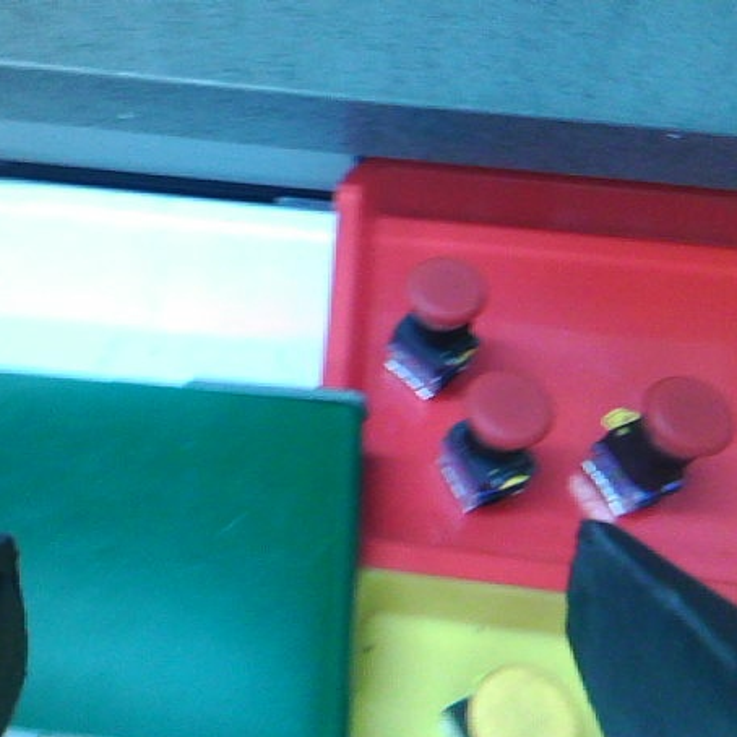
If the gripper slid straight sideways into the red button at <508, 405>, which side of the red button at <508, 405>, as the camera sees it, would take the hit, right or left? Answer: left
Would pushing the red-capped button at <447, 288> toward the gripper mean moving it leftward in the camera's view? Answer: yes
